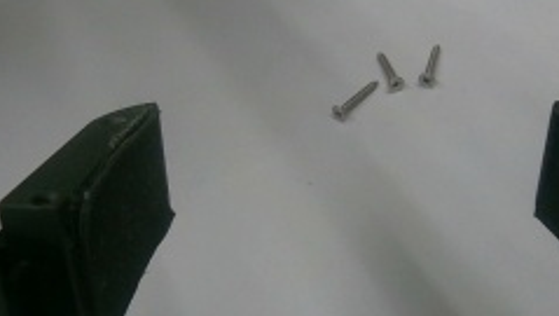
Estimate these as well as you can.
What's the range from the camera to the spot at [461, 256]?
It's about 15.6 centimetres away.

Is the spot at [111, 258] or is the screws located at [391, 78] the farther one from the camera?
That would be the screws located at [391, 78].

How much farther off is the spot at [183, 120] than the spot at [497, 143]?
My estimate is 5.6 centimetres.

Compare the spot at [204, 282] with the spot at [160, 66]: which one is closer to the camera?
Going with the spot at [204, 282].

